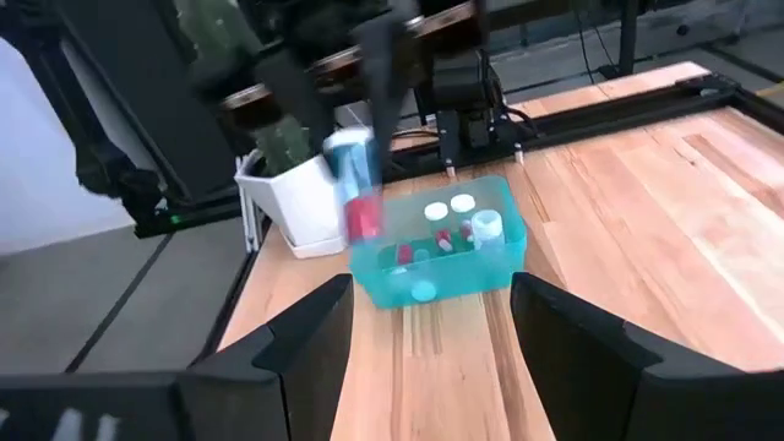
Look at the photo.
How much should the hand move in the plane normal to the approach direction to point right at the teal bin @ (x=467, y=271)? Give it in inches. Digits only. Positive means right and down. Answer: 2.3, 5.3
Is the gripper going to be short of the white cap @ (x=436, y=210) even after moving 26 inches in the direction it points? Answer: no
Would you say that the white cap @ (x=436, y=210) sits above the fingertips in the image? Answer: yes
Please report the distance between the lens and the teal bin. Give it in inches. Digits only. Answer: 15.9
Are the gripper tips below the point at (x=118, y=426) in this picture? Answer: no
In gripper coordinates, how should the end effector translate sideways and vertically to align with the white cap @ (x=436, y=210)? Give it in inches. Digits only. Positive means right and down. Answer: 1.2, 3.8
